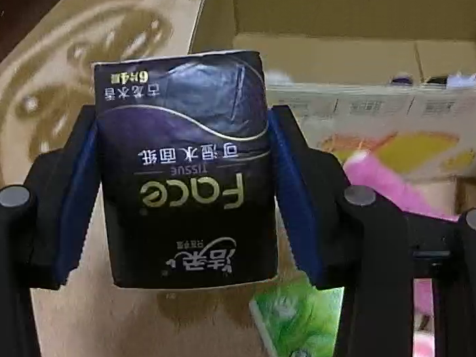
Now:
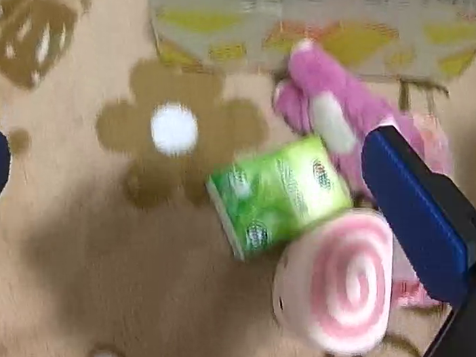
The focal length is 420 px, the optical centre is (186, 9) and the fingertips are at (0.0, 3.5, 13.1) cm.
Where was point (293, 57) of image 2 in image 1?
[346, 169]
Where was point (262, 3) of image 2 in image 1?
[315, 117]
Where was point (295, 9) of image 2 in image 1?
[349, 123]
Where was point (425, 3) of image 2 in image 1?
out of view
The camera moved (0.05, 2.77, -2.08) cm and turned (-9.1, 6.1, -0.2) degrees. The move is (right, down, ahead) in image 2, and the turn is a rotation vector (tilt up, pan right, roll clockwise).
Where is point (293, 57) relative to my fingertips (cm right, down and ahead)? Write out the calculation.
Match in image 1: (346, 169)
Lens distortion: too large to triangulate
Depth by eye ≈ 26.4 cm
Right of the camera ≈ 7.0 cm
Down from the camera ≈ 3.2 cm
Offset = (right, down, depth) − fingertips = (7.0, 3.2, 26.4) − (0.0, 3.5, 13.1) = (7.0, -0.3, 13.3) cm
If I closed now, would that point be between the fingertips? no
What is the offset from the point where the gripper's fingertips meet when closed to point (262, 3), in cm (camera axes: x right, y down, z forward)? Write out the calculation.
Match in image 1: (315, 117)
Lens distortion: too large to triangulate
Depth by eye ≈ 24.7 cm
Right of the camera = (x − centre x) × depth / focal length = (262 − 186) × 24.7 / 420 = 4.5 cm
Down from the camera = (y − centre y) × depth / focal length = (3 − 9) × 24.7 / 420 = -0.4 cm
Offset = (right, down, depth) − fingertips = (4.5, -0.4, 24.7) − (0.0, 3.5, 13.1) = (4.5, -3.9, 11.6) cm
If I closed now, would that point be between the fingertips? no
